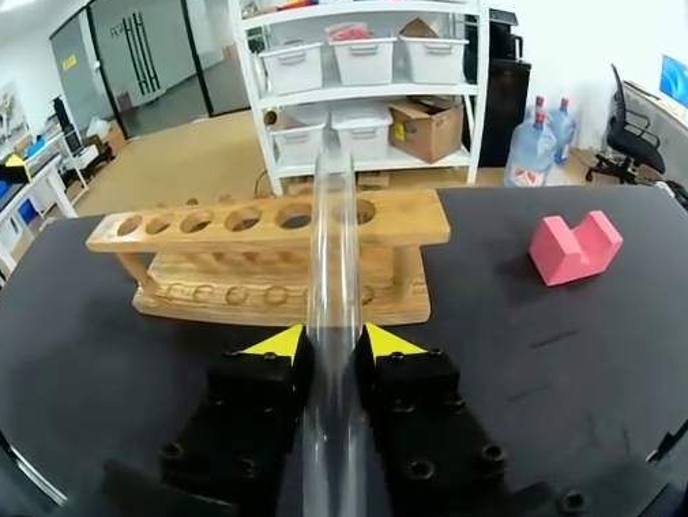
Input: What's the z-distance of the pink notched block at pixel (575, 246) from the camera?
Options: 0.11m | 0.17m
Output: 0.17m
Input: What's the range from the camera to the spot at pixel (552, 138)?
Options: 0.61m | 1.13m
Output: 1.13m
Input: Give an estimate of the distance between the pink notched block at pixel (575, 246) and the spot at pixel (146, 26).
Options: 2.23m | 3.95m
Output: 3.95m
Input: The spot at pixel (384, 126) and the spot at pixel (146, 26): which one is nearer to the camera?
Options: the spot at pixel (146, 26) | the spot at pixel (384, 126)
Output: the spot at pixel (384, 126)
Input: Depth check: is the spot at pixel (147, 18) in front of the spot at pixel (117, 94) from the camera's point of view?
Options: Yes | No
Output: Yes
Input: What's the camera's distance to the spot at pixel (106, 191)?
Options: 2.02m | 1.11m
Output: 2.02m
